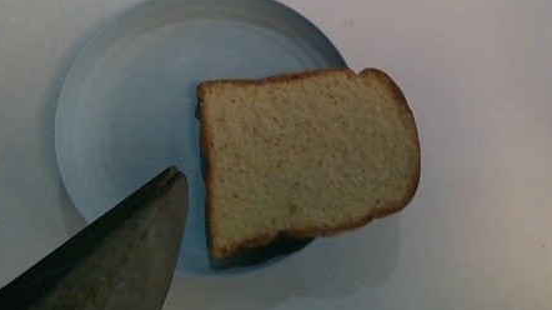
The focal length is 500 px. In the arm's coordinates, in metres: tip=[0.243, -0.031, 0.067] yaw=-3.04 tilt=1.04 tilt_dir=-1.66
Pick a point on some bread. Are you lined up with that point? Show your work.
Bread: pixel (312, 151)
Where the gripper would land if lowered straight down: (230, 290)
Gap right in the picture ≈ 0.036 m
Gap up in the picture ≈ 0.081 m
Picture right, in the arm's axes = (cos(yaw), sin(yaw)) = (cos(-3.04), sin(-3.04)) = (-0.995, -0.101)
Picture up, in the arm's axes = (-sin(yaw), cos(yaw)) = (0.101, -0.995)
Move = gap right · picture right + gap up · picture up = 0.036 · (-0.995, -0.101) + 0.081 · (0.101, -0.995) = (-0.028, -0.084) m
Target = tip + move = (0.243, -0.031) + (-0.028, -0.084) = (0.215, -0.115) m
Distance to move = √((-0.028)² + (-0.084)²) = 0.089 m
Lined up (within 0.02 m)? 0.089 ≥ 0.02, so no
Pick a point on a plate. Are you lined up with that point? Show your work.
Plate: pixel (126, 121)
Where the gripper would land if lowered straight down: (230, 290)
Gap right in the picture ≈ -0.080 m
Gap up in the picture ≈ 0.098 m
Picture right, in the arm's axes = (cos(yaw), sin(yaw)) = (cos(-3.04), sin(-3.04)) = (-0.995, -0.101)
Picture up, in the arm's axes = (-sin(yaw), cos(yaw)) = (0.101, -0.995)
Move = gap right · picture right + gap up · picture up = -0.080 · (-0.995, -0.101) + 0.098 · (0.101, -0.995) = (0.089, -0.089) m
Target = tip + move = (0.243, -0.031) + (0.089, -0.089) = (0.332, -0.120) m
Distance to move = √(0.089² + (-0.089)²) = 0.126 m
Lined up (within 0.02 m)? 0.126 ≥ 0.02, so no
